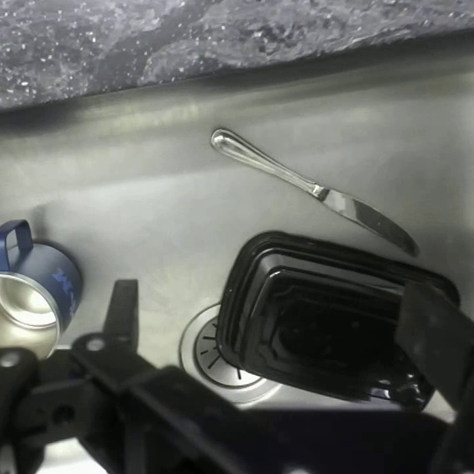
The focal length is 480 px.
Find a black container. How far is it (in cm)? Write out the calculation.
Pixel: (313, 290)
Opposite edges: (315, 391), (354, 249)
Span in the image = sqrt((354 - 315)**2 + (391 - 249)**2) = 147 px
Actual span ~ 13.6 cm
Depth = focal length * actual span / span in the image = 480 * 13.6 / 147 = 44.4 cm
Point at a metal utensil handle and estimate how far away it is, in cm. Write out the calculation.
Pixel: (228, 143)
Opposite edges: (213, 134), (318, 194)
Span in the image = sqrt((318 - 213)**2 + (194 - 134)**2) = 121 px
Actual span ~ 11.0 cm
Depth = focal length * actual span / span in the image = 480 * 11.0 / 121 = 43.6 cm
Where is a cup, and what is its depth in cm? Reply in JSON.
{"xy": [12, 310], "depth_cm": 46.5}
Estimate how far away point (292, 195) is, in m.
0.446
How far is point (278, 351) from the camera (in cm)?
43.9
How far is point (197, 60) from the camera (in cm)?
28.2
